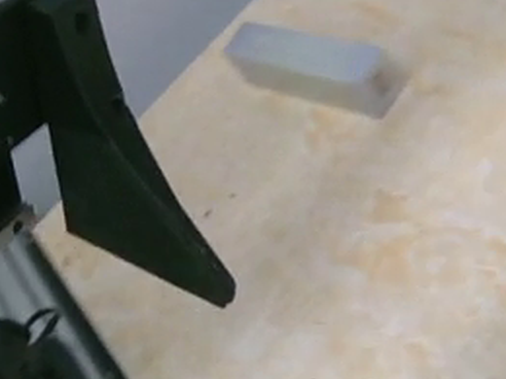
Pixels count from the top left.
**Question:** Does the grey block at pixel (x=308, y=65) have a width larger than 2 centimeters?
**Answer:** Yep.

